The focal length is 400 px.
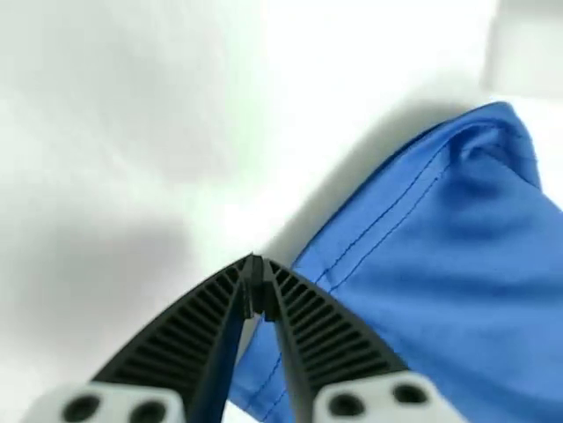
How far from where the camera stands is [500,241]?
0.156 m

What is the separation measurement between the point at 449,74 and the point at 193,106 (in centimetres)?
9.5

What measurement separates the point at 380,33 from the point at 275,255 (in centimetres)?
9.1

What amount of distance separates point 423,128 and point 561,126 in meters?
0.053

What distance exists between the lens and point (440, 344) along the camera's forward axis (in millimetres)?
165

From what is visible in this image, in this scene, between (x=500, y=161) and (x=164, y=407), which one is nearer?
(x=164, y=407)

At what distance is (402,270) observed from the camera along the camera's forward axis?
0.159 metres

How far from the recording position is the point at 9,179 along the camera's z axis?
0.152m

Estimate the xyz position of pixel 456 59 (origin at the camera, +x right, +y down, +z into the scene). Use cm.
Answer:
(6.4, -5.6, 14.6)

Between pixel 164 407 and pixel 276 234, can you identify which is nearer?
pixel 164 407

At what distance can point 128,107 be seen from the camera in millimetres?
148

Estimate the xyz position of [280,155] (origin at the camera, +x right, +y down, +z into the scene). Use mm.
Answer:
(-1, -22, 151)

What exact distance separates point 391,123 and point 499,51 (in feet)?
0.152

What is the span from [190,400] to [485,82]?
14.4 cm

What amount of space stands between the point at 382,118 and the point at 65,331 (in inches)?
5.97

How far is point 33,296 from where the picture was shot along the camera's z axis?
0.160m

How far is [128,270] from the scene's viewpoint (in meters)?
0.158

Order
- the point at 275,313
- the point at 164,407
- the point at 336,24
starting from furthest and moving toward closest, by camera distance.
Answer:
the point at 336,24
the point at 275,313
the point at 164,407

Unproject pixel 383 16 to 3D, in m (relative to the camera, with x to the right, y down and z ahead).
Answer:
(0.037, -0.070, 0.143)

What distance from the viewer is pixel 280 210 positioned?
15.5cm

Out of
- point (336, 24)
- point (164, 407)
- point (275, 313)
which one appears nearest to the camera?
point (164, 407)

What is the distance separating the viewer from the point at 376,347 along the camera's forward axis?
3.48 inches

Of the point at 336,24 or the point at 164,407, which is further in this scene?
the point at 336,24
